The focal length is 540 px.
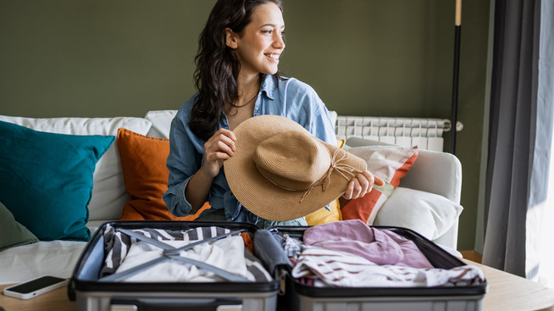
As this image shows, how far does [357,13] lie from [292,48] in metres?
0.43

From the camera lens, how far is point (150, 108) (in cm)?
293

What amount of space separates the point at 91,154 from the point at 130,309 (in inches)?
59.8

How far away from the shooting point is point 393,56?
321 cm

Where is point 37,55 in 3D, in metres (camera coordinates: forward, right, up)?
(2.72, -1.19, 0.50)

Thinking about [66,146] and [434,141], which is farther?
[434,141]

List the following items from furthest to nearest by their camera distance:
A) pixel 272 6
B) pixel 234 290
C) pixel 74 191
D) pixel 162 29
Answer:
pixel 162 29, pixel 74 191, pixel 272 6, pixel 234 290

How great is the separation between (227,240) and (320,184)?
305 millimetres

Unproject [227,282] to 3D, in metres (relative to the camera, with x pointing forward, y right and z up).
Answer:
(0.69, -0.06, -0.16)

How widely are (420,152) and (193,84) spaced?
1310mm

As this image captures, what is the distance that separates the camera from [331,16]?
10.2 ft

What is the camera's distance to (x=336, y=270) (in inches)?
29.9

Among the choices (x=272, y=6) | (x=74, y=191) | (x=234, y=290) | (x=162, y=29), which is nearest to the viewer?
(x=234, y=290)

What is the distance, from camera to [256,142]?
3.92 feet

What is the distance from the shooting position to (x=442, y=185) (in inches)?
83.1

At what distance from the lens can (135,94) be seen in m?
2.89

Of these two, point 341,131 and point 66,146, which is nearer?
point 66,146

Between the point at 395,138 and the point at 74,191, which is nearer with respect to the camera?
the point at 74,191

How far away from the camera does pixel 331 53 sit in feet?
10.3

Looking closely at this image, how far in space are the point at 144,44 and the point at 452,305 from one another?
2.46 m

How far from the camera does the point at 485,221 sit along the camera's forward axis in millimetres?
3099

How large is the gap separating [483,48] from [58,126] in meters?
2.34

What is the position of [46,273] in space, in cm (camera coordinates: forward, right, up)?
(129, -55, -28)
